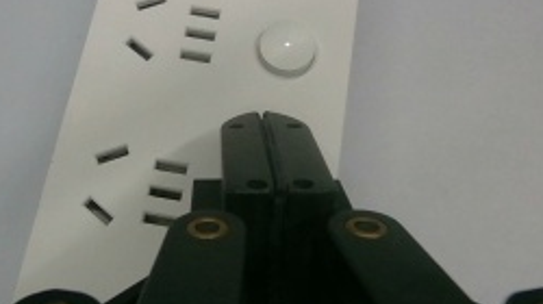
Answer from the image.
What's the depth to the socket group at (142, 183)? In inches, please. 4.5 inches
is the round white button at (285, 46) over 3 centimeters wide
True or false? False
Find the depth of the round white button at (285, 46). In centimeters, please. 12.4 centimeters
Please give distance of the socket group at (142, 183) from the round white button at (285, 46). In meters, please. 0.052 meters
